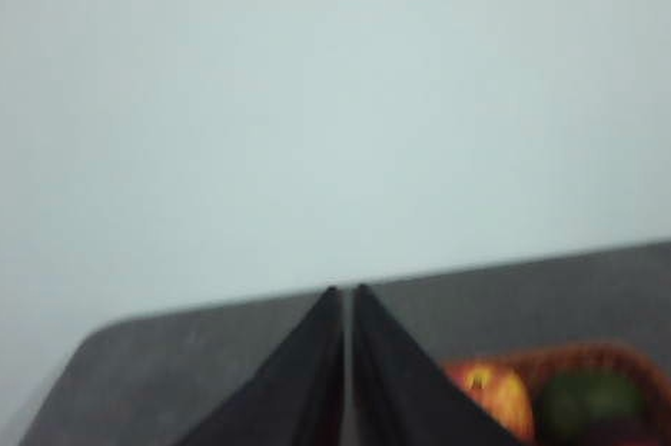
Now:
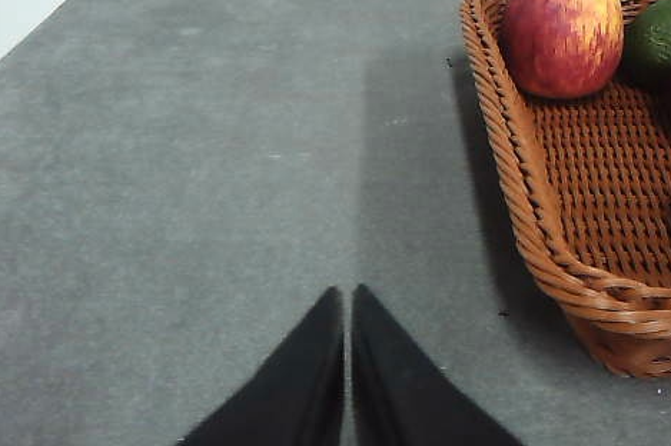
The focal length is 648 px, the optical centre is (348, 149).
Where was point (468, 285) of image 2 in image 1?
out of view
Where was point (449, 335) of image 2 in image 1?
out of view
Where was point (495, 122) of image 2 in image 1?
out of view
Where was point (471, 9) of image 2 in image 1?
hidden
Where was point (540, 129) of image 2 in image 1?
out of view
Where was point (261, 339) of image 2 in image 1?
out of view
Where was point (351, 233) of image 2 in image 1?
out of view
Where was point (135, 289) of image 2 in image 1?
out of view
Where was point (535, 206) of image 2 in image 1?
out of view
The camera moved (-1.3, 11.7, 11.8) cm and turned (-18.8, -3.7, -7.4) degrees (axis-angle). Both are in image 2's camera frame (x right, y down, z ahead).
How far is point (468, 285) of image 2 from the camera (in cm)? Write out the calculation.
Match in image 1: out of view, so can't triangulate
Depth by eye: about 28.5 cm
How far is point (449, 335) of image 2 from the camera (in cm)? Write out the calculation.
Match in image 1: out of view, so can't triangulate
Depth by eye: about 26.2 cm
